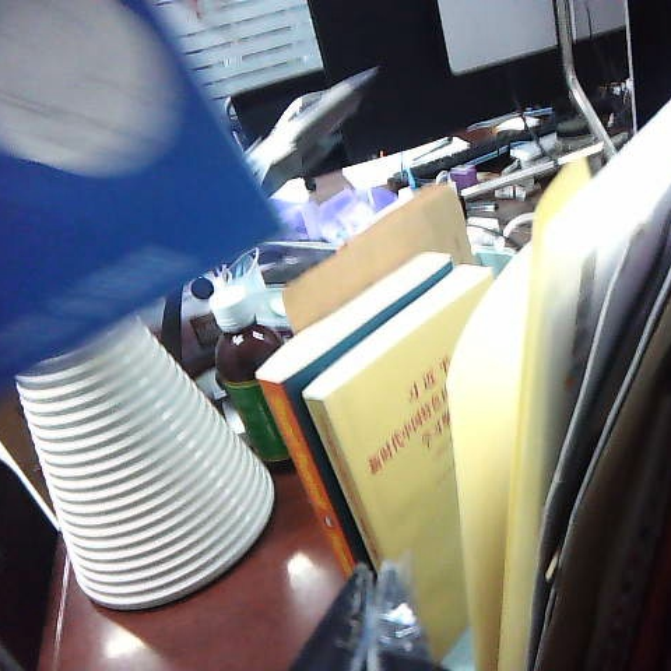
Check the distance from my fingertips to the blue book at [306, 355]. 21.9 cm.
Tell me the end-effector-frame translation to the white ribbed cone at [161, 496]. 19.3 cm left, 26.6 cm down, 27.1 cm forward.
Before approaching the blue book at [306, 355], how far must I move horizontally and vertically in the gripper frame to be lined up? 5.4 cm left, 8.8 cm down.
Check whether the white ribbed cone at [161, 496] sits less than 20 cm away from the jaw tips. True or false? False.
